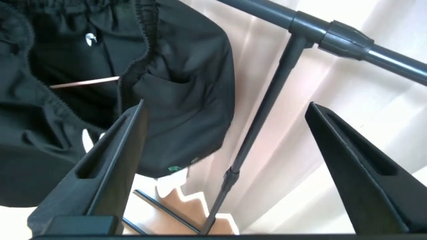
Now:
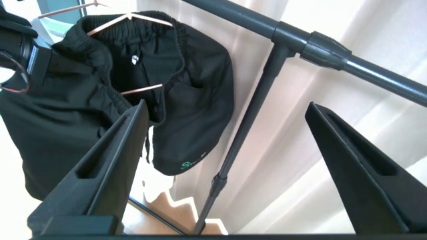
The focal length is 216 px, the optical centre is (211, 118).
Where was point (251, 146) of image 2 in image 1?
[263, 141]
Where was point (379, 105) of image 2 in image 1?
[398, 97]
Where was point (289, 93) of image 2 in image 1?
[303, 87]
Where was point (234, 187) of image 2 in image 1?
[245, 181]
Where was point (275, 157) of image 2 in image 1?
[287, 152]
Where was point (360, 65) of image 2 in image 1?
[383, 54]
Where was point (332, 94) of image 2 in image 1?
[348, 87]
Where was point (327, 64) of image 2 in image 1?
[347, 54]
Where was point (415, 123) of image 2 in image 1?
out of view
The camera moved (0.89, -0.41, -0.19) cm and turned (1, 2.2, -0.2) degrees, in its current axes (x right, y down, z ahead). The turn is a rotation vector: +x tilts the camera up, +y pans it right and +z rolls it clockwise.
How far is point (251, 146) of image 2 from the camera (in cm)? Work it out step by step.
Match in image 1: (263, 141)
Lens distortion: small
Corrected for the turn = (263, 141) rotated by (-1, -2.2, 0.2) degrees = (254, 145)
Parallax in x = 254 − 251 = 3 px, too small to triangulate
Estimated depth ≈ 74.9 cm
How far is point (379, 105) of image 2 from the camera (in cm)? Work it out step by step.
Match in image 1: (398, 97)
Lens distortion: small
Corrected for the turn = (398, 97) rotated by (-1, -2.2, 0.2) degrees = (384, 102)
Parallax in x = 384 − 379 = 5 px, too small to triangulate
Estimated depth ≈ 44.7 cm
